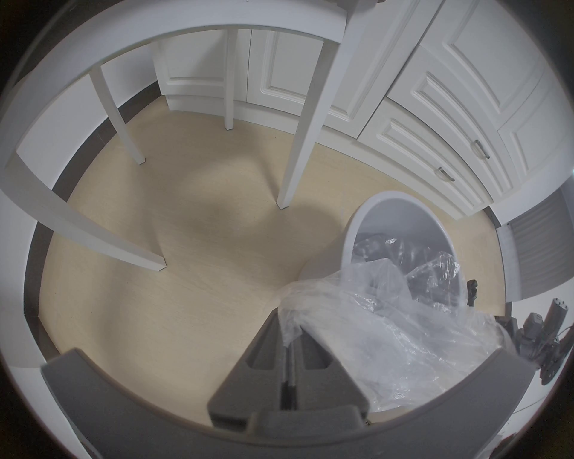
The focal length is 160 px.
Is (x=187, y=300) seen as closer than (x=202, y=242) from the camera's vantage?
Yes

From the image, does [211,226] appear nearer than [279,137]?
Yes

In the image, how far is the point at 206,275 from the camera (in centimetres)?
30.7

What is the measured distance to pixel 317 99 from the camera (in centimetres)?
14.9

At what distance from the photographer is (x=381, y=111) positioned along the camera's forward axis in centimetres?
34.8

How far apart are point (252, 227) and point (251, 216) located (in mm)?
29

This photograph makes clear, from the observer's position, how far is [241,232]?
0.357 metres

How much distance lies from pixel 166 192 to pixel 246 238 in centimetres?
26.5

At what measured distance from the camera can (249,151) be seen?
456 millimetres

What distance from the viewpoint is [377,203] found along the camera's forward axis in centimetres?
15.9

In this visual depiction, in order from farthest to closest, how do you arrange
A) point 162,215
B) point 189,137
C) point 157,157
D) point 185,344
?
1. point 189,137
2. point 157,157
3. point 162,215
4. point 185,344

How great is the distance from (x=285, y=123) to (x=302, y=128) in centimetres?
37.9

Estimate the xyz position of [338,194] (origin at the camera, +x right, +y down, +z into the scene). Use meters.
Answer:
(0.160, -0.113, 0.461)

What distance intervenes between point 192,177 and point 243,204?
0.587 feet

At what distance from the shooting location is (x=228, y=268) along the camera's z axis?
0.322 meters

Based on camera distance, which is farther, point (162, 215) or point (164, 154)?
point (164, 154)

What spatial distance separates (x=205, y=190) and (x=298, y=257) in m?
0.297

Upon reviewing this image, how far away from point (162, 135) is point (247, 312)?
2.149 ft

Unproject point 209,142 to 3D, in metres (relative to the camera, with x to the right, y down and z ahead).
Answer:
(-0.258, -0.295, 0.442)

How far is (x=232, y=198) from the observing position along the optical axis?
0.383 metres

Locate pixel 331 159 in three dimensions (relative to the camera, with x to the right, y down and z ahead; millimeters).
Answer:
(162, -256, 518)

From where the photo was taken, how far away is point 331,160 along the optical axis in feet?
1.691

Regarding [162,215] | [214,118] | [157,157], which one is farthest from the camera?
[214,118]
